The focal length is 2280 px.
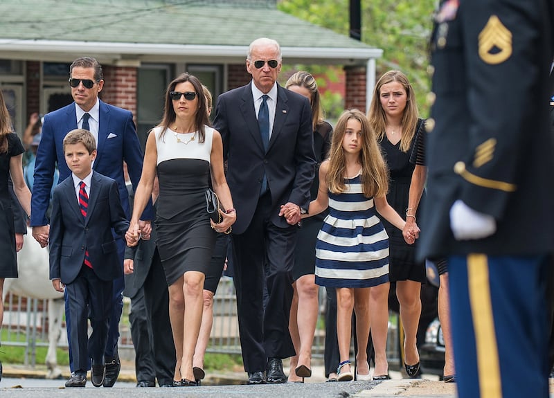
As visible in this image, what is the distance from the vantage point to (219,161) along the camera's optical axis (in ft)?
56.4

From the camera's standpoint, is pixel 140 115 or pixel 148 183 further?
pixel 140 115

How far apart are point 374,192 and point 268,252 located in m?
1.02

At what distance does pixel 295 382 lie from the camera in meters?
17.9

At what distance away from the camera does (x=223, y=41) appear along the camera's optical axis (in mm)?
38312

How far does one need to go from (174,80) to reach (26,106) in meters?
23.2

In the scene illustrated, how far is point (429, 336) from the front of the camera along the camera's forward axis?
28.0 meters

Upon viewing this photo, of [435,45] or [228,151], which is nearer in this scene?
[435,45]

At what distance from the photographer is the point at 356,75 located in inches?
1634

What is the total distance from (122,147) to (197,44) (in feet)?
63.8

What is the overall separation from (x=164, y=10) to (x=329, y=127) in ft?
72.4

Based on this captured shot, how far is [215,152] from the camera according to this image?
17.1 metres

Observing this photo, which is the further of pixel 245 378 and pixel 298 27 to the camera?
pixel 298 27

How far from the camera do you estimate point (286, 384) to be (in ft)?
52.6

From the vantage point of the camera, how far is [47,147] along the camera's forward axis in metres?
18.0

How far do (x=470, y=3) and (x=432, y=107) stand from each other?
0.51 metres

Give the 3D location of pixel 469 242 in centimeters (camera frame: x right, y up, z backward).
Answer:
(65, -15, -766)

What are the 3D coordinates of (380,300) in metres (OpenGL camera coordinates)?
(0.81, -0.80, -17.83)

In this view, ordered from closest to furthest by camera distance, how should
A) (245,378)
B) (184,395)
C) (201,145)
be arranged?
(184,395), (201,145), (245,378)

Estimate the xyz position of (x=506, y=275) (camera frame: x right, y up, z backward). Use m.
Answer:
(0.77, -0.26, -7.61)

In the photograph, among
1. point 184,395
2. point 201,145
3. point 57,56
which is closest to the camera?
point 184,395

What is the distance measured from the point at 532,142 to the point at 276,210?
32.4ft

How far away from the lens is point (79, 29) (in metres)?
37.7
